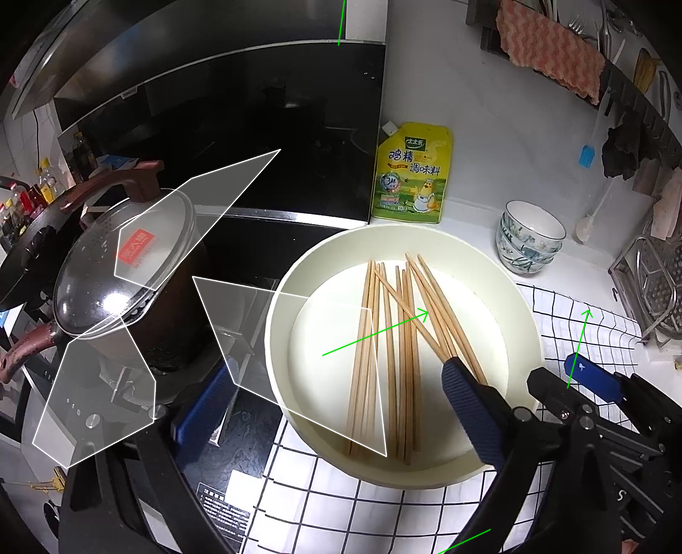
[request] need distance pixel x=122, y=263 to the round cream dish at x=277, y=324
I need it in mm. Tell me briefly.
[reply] roughly 158 millimetres
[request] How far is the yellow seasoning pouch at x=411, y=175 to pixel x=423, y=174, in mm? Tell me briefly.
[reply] approx 19 millimetres
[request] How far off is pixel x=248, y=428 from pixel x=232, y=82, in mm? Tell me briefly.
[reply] 447 millimetres or so.
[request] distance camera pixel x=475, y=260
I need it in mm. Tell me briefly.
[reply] Roughly 306 millimetres.
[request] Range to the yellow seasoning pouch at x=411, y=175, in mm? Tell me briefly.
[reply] Depth: 402 millimetres.
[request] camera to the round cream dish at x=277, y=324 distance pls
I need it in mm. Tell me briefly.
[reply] About 247 millimetres.
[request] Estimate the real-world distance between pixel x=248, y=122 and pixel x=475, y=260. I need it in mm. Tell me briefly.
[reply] Around 378 millimetres.
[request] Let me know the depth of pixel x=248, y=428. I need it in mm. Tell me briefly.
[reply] It's roughly 238 millimetres from the lens.
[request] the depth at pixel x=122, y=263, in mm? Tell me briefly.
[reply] Depth: 158 millimetres.
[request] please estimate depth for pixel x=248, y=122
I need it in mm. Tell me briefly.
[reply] Roughly 318 millimetres from the viewpoint.
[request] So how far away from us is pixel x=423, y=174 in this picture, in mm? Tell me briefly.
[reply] Roughly 398 millimetres from the viewpoint.
